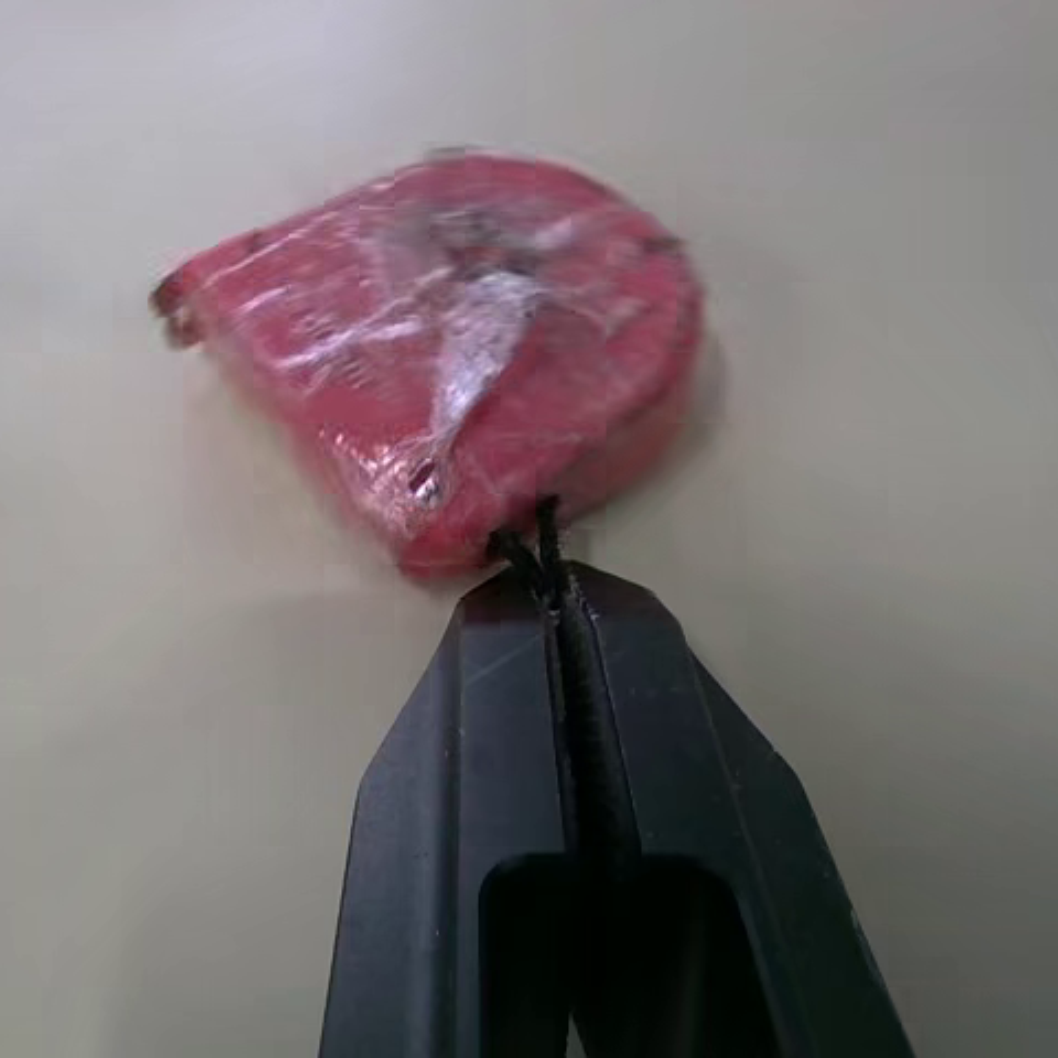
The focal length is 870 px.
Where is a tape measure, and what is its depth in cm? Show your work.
Location: (452, 340)
Endpoints: (288, 435), (673, 236)
Apparent size = √((673 - 288)² + (435 - 236)²) = 433 px
Actual size ≈ 5.5 cm
Depth = focal length × actual size / apparent size = 870 × 5.5 / 433 = 11.1 cm
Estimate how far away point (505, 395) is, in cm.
9.7
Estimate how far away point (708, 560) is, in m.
0.095
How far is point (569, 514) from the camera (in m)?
0.100
